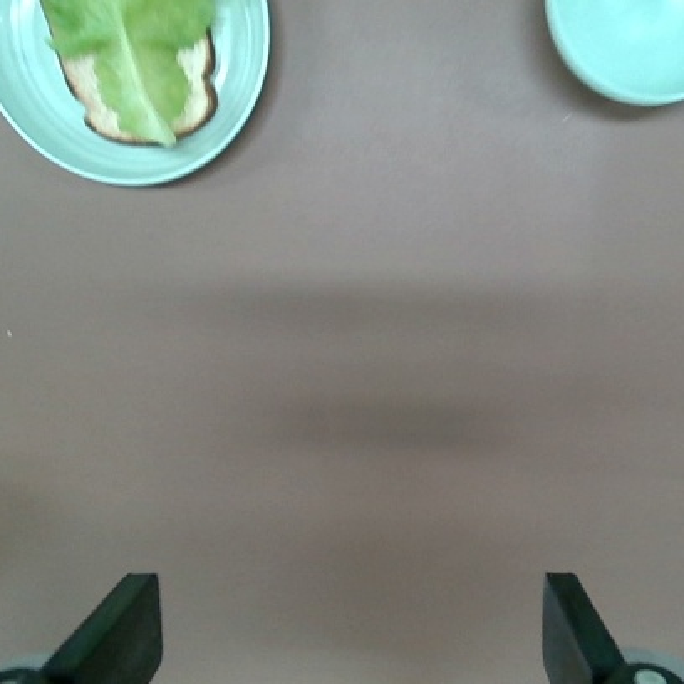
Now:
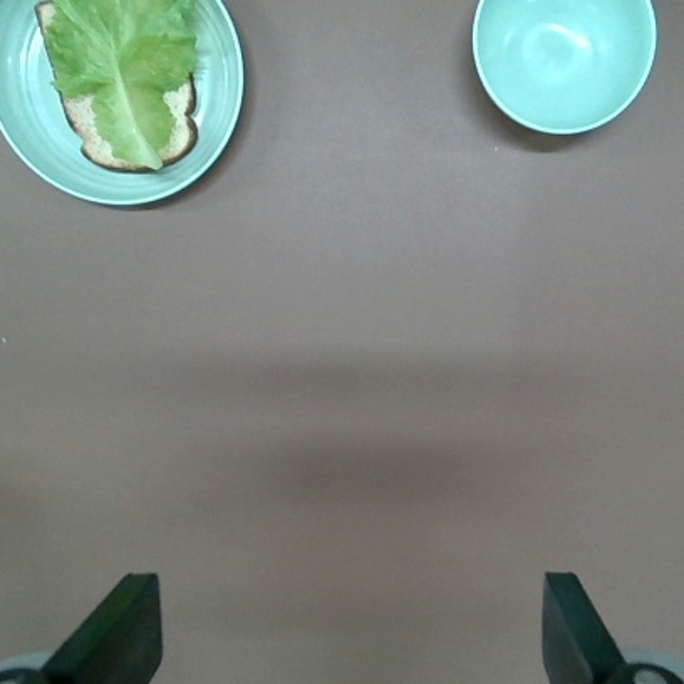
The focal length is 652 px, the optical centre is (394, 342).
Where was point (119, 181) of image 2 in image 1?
[129, 157]
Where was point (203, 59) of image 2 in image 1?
[223, 10]
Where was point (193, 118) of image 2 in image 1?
[212, 82]
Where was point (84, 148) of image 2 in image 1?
[88, 118]
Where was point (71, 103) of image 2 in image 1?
[70, 64]
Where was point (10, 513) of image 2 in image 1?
[24, 517]
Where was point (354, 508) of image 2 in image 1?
[393, 521]
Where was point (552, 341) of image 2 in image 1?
[623, 342]
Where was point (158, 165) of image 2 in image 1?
[170, 139]
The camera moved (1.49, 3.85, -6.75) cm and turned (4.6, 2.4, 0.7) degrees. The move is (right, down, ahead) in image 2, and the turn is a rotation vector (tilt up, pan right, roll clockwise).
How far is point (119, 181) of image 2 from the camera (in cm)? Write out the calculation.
Match in image 1: (129, 157)
Lens distortion: small
Corrected for the turn = (129, 157) rotated by (-4.6, -2.4, -0.7) degrees = (100, 213)
Shift in y = 213 - 181 = 32 px
Pixels from centre = 213 - 342 = -129 px
Depth = (focal length * move down - pixels from centre * move ahead) / shift = (652 * 3.85 - (-129) * (-6.75)) / 32 = (2510.2 - 870.75) / 32 = 1639.45 / 32 = 51.2 cm
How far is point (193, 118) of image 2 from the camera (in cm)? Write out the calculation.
Match in image 1: (212, 82)
Lens distortion: small
Corrected for the turn = (212, 82) rotated by (-4.6, -2.4, -0.7) degrees = (185, 140)
Shift in y = 140 - 118 = 22 px
Pixels from centre = 140 - 342 = -202 px
Depth = (focal length * move down - pixels from centre * move ahead) / shift = (652 * 3.85 - (-202) * (-6.75)) / 22 = (2510.2 - 1363.5) / 22 = 1146.7 / 22 = 52.1 cm
